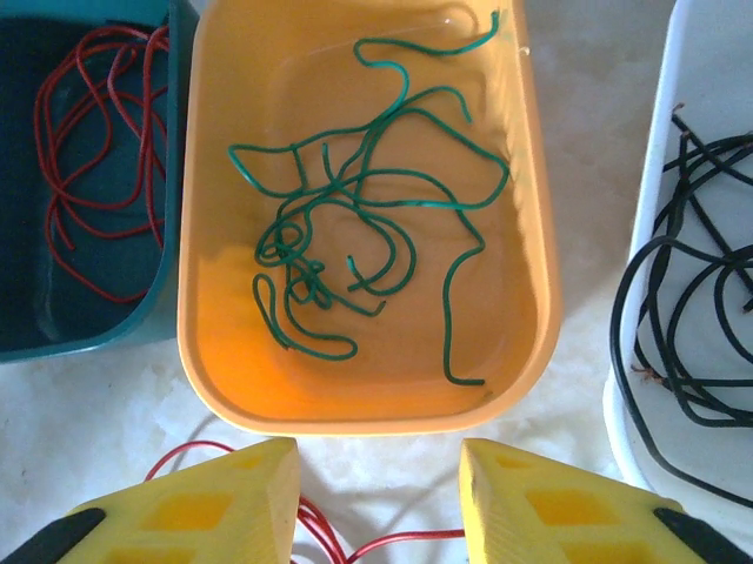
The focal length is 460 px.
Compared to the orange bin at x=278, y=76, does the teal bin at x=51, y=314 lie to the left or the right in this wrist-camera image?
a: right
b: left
b

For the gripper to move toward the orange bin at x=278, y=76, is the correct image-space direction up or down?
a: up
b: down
a

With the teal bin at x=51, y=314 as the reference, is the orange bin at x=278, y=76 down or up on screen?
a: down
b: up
b

